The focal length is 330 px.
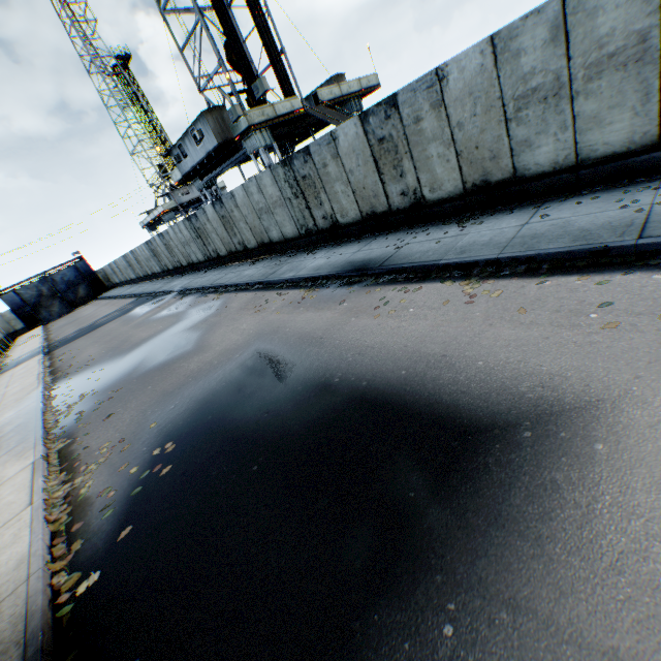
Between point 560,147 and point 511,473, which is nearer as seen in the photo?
point 511,473

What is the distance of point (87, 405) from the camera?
29.4ft

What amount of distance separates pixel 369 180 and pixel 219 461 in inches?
361

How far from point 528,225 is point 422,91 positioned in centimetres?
426

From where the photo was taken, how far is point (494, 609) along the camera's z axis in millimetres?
2121

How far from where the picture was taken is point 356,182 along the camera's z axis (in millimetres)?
10734

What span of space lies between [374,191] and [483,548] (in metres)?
10.1

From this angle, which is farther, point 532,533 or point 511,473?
point 511,473

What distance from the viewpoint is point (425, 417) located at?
373cm

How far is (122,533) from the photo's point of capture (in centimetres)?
413

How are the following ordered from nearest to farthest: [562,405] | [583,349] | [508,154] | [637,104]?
[562,405] < [583,349] < [637,104] < [508,154]

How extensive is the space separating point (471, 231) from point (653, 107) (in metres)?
3.42

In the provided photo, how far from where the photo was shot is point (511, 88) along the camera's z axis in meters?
6.85

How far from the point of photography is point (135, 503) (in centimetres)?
453

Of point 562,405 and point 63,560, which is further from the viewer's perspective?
point 63,560

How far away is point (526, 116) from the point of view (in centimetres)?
696

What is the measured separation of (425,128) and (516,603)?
9415mm

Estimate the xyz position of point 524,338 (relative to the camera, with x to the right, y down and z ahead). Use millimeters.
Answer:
(2447, 98, 4176)

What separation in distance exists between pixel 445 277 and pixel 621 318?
10.4ft

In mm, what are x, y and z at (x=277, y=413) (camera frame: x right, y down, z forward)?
(-801, 1252, 4977)

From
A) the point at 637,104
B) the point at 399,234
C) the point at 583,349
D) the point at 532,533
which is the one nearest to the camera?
the point at 532,533

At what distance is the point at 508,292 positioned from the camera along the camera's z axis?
5.21 m

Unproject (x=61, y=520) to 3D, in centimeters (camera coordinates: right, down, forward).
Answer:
(-398, 280, 489)
